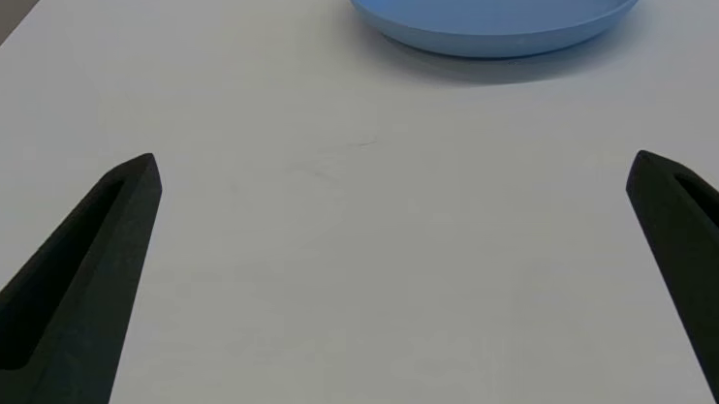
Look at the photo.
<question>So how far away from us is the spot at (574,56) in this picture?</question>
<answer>Approx. 38.0 cm.</answer>
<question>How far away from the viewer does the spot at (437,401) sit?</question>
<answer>Approx. 21.6 cm.</answer>
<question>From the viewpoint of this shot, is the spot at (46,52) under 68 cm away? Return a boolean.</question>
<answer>True</answer>
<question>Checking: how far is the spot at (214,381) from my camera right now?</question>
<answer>Approx. 23.1 cm.</answer>
